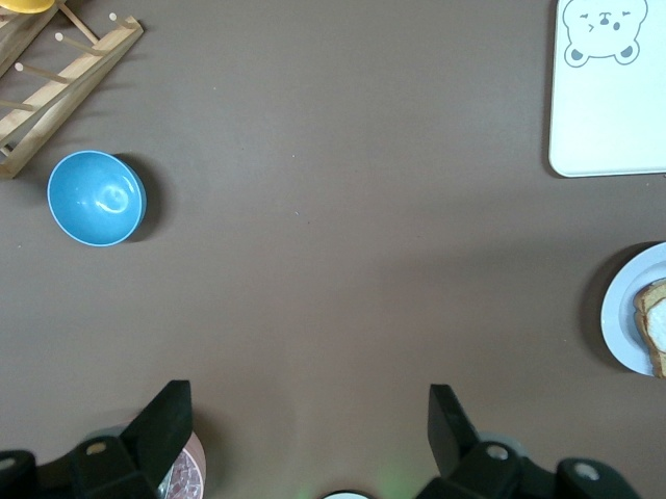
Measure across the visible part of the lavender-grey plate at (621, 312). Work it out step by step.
Real size ≈ 17.7 cm
Edge pixels: (625, 366), (637, 255)
Apparent size = √((637 - 625)² + (366 - 255)²) = 112 px
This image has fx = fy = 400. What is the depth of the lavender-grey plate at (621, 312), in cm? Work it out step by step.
Distance = focal length × real size / apparent size = 400 × 17.7 / 112 = 63.2 cm
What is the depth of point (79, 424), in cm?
69.4
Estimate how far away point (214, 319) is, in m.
0.656
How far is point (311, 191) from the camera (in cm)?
61.5
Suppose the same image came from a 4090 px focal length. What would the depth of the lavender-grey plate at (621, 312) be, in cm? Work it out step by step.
Distance = focal length × real size / apparent size = 4090 × 17.7 / 112 = 646.4 cm
